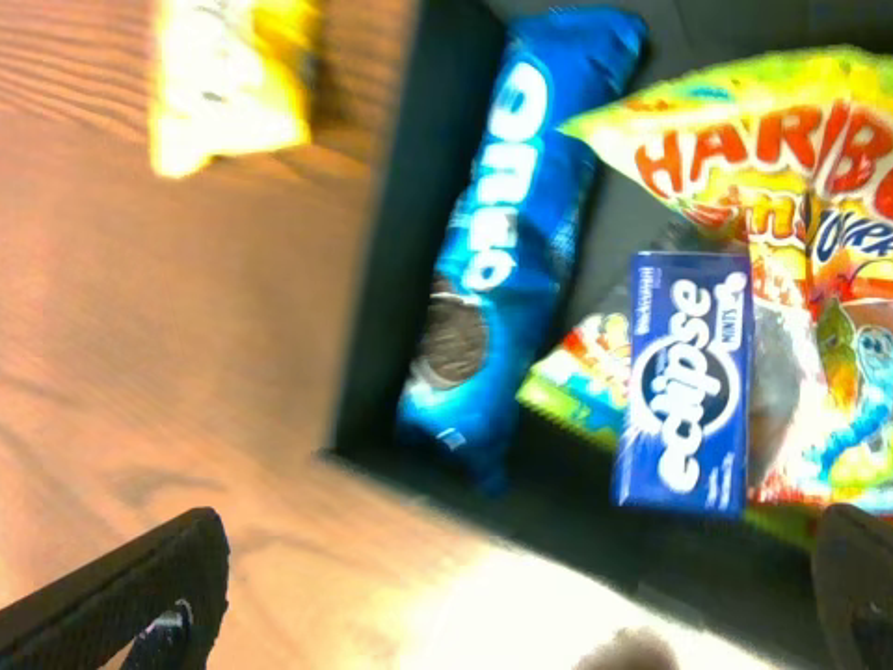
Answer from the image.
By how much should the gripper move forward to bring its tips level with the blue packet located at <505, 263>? 13.2 cm
